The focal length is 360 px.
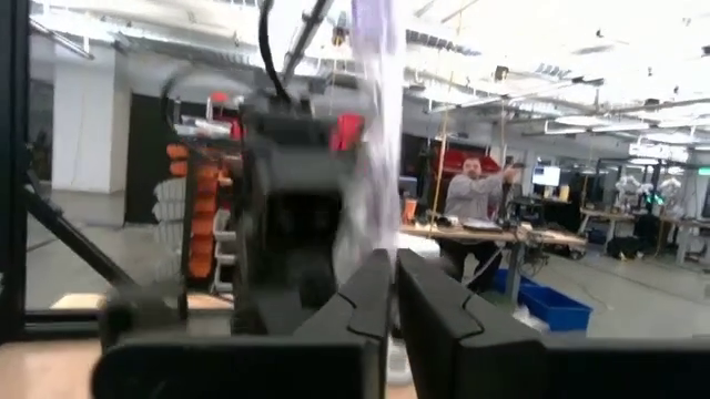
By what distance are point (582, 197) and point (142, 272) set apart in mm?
5532

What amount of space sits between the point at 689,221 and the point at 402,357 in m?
6.08

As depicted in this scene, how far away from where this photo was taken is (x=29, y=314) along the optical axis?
1.898 ft

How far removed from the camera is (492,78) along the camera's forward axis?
486.9cm

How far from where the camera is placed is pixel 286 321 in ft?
0.56

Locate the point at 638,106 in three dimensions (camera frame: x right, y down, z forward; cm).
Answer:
(397.0, -133.6, 501.5)

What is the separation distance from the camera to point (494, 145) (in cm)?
516.2

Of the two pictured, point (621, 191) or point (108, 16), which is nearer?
point (108, 16)

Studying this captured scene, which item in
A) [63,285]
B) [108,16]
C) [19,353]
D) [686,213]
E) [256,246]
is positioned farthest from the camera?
[686,213]

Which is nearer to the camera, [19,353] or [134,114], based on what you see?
[19,353]

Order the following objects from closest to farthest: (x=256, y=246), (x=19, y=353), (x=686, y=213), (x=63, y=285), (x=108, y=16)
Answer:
(x=256, y=246) → (x=19, y=353) → (x=63, y=285) → (x=108, y=16) → (x=686, y=213)

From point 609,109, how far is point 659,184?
4.089 feet

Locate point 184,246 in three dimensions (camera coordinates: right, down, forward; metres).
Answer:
(-1.260, 0.330, 2.611)

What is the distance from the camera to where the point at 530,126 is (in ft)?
16.93

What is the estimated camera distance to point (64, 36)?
4.45 metres

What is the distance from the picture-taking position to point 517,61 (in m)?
4.42

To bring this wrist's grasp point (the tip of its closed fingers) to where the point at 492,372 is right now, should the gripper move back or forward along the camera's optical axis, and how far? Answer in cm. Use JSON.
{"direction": "back", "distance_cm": 6.2}

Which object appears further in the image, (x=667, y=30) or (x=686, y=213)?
(x=686, y=213)

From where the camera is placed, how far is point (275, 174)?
18.5 centimetres

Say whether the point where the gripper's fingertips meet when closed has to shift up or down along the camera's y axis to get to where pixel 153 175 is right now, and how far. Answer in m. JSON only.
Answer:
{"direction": "up", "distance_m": 0.310}

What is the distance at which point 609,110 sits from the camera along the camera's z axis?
5.06 m

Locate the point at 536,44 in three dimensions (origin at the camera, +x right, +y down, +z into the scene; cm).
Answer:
(207.9, -181.8, 413.1)

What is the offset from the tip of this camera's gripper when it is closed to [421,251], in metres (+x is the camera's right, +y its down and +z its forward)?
(0.082, 0.054, 0.413)

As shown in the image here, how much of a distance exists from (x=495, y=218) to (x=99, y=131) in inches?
192.67

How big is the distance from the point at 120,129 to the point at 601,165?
21.796 ft

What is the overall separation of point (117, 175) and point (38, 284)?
92.90 inches

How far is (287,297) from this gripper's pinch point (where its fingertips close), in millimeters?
96
